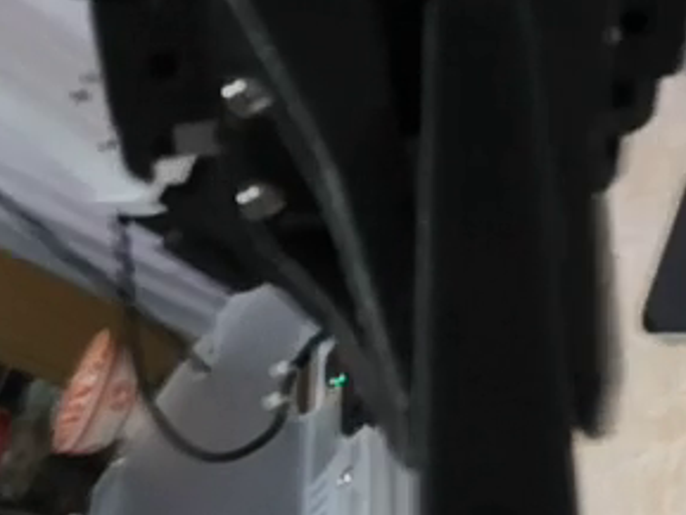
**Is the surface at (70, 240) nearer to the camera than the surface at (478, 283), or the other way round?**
surface at (478, 283)

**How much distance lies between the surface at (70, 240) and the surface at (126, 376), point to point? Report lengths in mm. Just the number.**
152

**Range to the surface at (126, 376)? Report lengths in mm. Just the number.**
1044

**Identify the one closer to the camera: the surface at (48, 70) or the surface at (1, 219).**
surface at (48, 70)

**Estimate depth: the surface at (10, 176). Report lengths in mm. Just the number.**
915

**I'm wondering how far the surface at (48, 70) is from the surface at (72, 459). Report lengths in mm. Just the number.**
618

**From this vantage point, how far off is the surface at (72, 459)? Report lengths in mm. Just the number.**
1096

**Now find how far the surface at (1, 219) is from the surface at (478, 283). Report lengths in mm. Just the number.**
856

